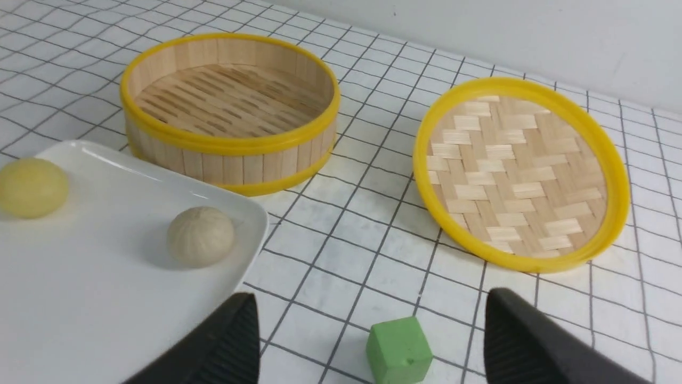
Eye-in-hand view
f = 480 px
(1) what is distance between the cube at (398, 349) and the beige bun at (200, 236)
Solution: The real-world distance between the cube at (398, 349) and the beige bun at (200, 236) is approximately 175mm.
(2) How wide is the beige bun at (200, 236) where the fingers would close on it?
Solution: The real width of the beige bun at (200, 236) is roughly 52mm.
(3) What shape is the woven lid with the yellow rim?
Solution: The woven lid is round.
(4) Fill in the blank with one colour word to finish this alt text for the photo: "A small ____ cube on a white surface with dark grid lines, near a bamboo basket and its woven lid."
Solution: Green
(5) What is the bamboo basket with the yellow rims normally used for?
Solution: It is normally used for steaming food such as buns or dumplings.
